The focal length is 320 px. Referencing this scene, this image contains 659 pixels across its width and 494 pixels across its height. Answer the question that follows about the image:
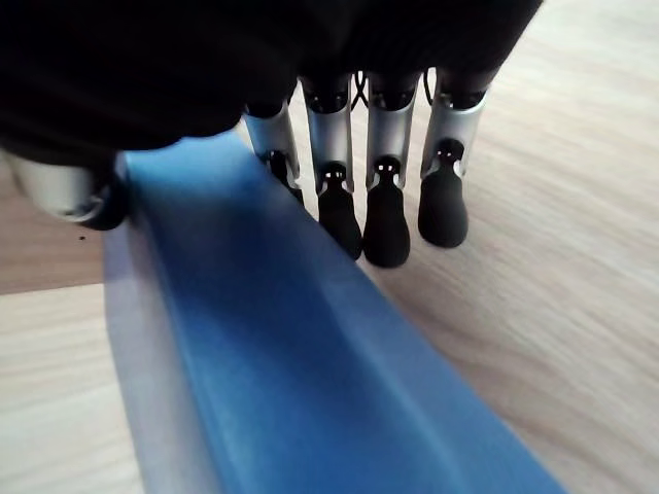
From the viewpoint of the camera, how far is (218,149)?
0.127 meters

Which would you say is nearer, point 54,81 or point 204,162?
point 54,81

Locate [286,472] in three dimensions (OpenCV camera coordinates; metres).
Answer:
(-0.005, 0.038, 0.058)

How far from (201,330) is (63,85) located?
55mm

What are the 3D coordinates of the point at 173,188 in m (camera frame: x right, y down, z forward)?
(-0.045, -0.024, 0.105)

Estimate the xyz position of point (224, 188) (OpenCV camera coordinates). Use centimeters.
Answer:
(-3.0, -2.5, 10.9)

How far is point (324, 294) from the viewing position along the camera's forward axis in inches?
3.23

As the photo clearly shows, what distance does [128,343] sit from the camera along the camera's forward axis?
0.157m

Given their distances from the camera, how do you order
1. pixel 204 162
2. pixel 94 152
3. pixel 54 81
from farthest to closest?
pixel 204 162 > pixel 94 152 > pixel 54 81

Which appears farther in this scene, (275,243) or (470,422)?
(275,243)

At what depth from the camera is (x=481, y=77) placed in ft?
0.293

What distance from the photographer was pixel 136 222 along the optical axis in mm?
99

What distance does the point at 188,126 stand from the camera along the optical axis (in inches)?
2.80

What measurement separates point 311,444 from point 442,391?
2.9 centimetres

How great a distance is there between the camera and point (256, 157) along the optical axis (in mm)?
129

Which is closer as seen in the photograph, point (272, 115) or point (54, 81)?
point (54, 81)

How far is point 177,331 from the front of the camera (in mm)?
69

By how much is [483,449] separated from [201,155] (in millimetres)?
123

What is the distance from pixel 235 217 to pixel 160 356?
4.4cm

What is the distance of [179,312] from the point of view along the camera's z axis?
0.073 meters

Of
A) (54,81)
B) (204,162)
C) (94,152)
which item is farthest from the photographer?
(204,162)

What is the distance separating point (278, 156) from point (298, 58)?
72 millimetres
